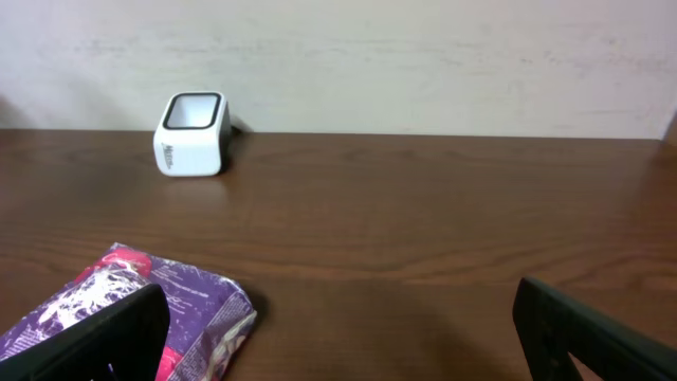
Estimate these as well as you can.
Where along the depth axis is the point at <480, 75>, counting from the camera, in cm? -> It's 54.9 centimetres away.
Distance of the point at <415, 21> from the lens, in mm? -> Somewhere near 512 millimetres.
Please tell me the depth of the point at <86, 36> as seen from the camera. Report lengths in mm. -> 539 millimetres from the camera.
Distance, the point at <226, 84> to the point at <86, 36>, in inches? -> About 8.9 inches, straight-line.
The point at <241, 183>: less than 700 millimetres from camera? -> yes
